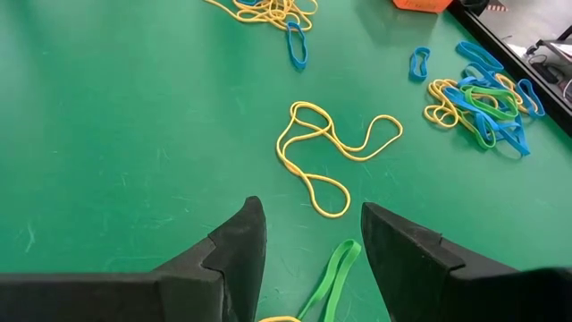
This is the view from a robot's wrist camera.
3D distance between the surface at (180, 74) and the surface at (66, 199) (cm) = 14.9
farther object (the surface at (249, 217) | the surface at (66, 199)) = surface at (66, 199)
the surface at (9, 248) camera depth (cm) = 17.0
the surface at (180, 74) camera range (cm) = 28.3
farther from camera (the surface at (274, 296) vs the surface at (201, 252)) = surface at (274, 296)
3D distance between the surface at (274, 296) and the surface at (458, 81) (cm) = 34.1
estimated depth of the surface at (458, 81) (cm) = 36.2
